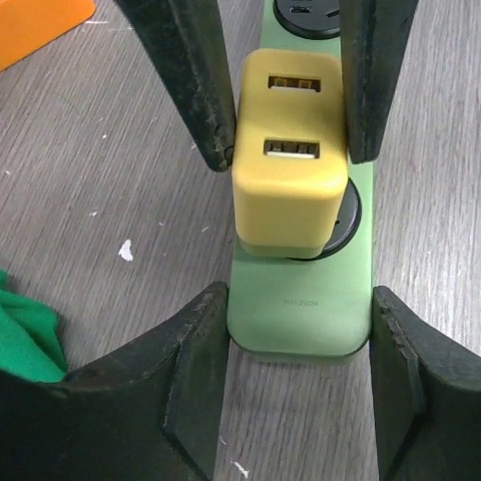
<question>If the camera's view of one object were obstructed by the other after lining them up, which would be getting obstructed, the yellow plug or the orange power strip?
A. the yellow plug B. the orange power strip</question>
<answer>B</answer>
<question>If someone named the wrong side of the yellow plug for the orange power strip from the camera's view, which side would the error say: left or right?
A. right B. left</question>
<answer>A</answer>
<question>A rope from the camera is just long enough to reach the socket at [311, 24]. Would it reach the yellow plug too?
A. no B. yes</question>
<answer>B</answer>
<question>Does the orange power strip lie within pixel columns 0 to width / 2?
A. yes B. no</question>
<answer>A</answer>
